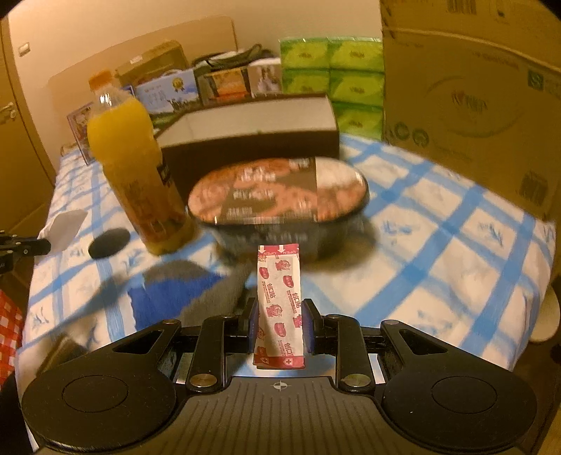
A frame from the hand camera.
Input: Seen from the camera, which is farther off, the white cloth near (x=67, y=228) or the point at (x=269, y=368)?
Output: the white cloth near (x=67, y=228)
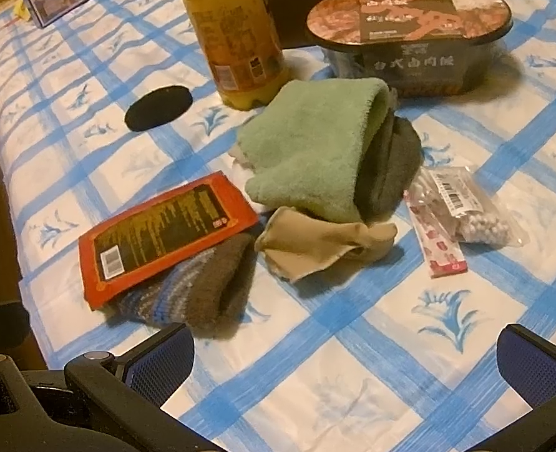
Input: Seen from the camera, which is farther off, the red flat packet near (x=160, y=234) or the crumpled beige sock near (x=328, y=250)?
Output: the red flat packet
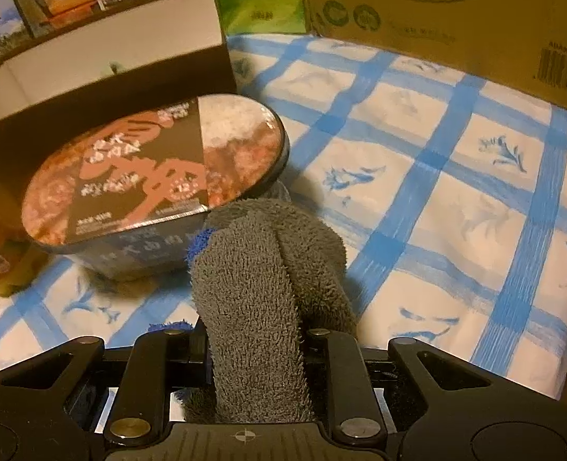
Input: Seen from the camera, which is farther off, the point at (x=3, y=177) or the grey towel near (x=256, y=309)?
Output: the point at (x=3, y=177)
